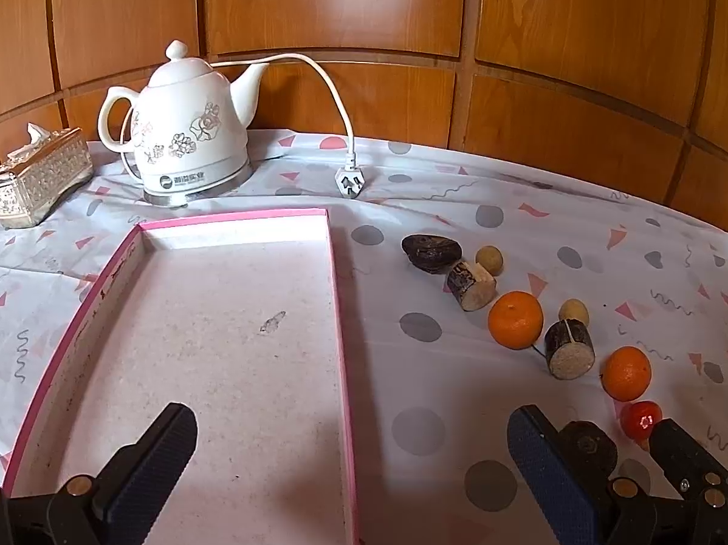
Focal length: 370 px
<question>After trading the spots of the white ceramic electric kettle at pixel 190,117 and the dark round wrinkled fruit at pixel 433,254, which way would the white ceramic electric kettle have moved in the picture, right or left? Format: JSON</question>
<answer>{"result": "right"}</answer>
<question>If the white ceramic electric kettle were shoved sideways into the dark round wrinkled fruit at pixel 433,254, which side of the white ceramic electric kettle would take the hit, right or left, as the camera sees it? Format: JSON</question>
<answer>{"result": "right"}</answer>
<question>Which way does the shallow pink-rimmed rectangular tray at pixel 214,314 travel if it's shoved inward, toward the photo's middle, right or left? Format: JSON</question>
<answer>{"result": "right"}</answer>
<question>If only the right half of the picture were blacked out, would the shallow pink-rimmed rectangular tray at pixel 214,314 be mostly blacked out too? Format: JSON</question>
<answer>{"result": "no"}</answer>
<question>If objects in the photo were listed from top to bottom, which of the dark round wrinkled fruit at pixel 433,254 or the white ceramic electric kettle would come later? Format: JSON</question>
<answer>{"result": "the dark round wrinkled fruit"}</answer>
